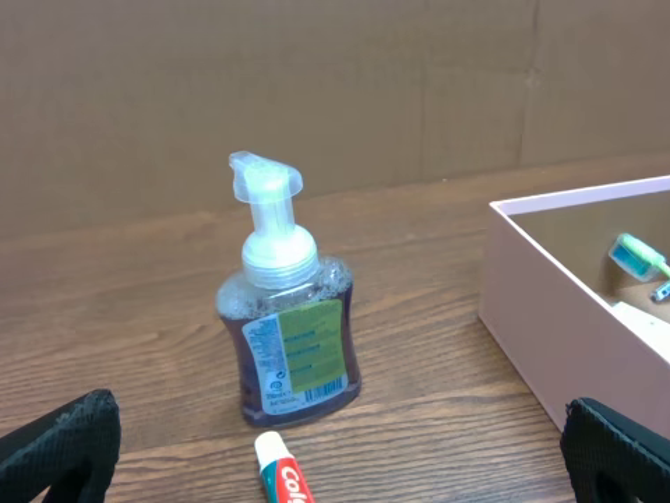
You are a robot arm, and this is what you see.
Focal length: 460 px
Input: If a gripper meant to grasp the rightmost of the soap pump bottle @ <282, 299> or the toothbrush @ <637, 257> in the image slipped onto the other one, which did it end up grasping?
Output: the soap pump bottle
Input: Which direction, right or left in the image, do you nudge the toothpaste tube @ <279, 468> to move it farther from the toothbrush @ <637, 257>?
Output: left
